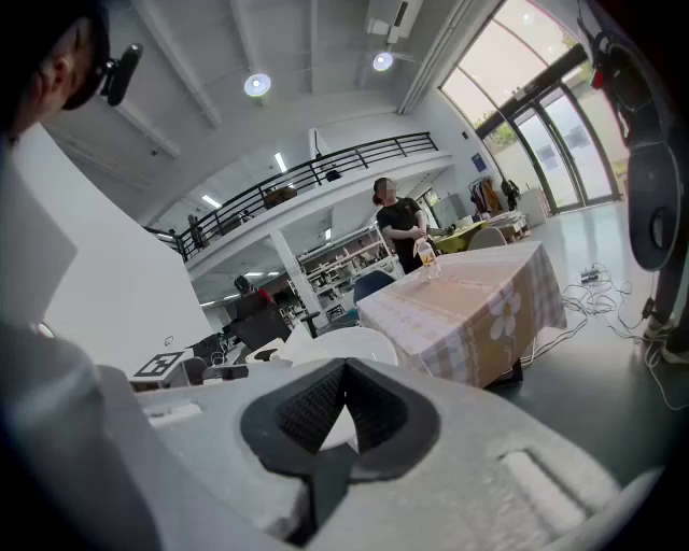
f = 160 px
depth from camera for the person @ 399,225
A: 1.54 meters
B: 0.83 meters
A: 1.54 meters
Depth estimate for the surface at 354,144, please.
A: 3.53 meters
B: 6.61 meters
A: 3.53 meters
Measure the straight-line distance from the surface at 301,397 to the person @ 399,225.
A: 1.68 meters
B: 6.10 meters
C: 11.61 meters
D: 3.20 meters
A: 1.68 meters
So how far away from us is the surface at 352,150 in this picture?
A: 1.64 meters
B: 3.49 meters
B: 3.49 meters
